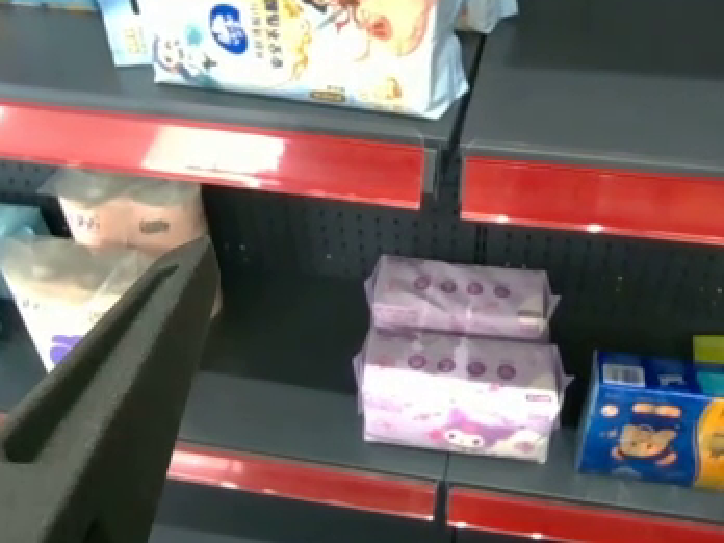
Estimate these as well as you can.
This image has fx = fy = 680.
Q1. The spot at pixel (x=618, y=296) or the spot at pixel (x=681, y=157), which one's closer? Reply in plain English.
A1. Comparing the spot at pixel (x=681, y=157) and the spot at pixel (x=618, y=296), the smaller distance from the camera belongs to the spot at pixel (x=681, y=157).

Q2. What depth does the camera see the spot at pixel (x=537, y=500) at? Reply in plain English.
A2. The estimated depth of the spot at pixel (x=537, y=500) from the camera is 661mm.

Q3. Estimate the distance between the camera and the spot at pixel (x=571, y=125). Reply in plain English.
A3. The spot at pixel (x=571, y=125) appears at a camera distance of 435mm.

